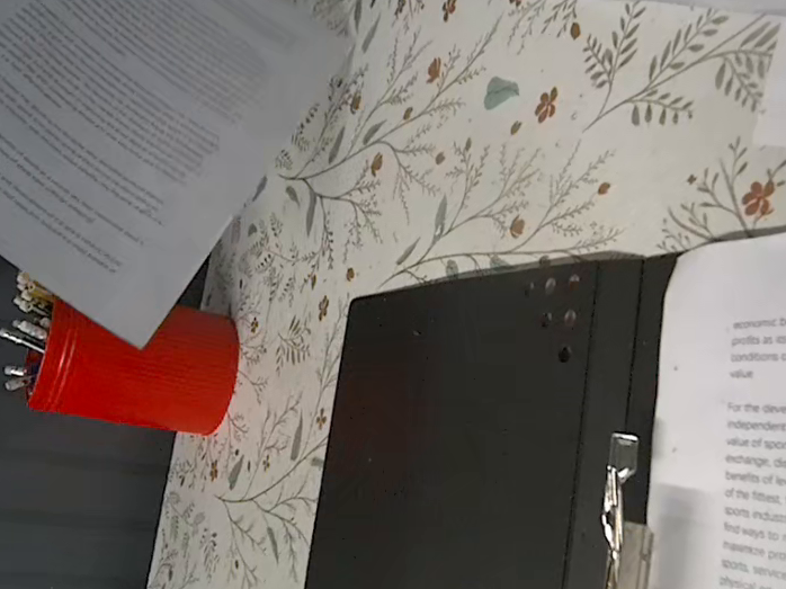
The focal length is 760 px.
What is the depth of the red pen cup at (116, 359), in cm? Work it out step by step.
Actual size ≈ 14.9 cm
Edge pixels: (47, 349), (236, 378)
Apparent size = √((236 − 47)² + (378 − 349)²) = 191 px
Depth = focal length × actual size / apparent size = 760 × 14.9 / 191 = 59.3 cm
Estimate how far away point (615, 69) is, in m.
0.36
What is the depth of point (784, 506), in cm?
24.5
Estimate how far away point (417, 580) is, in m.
0.39
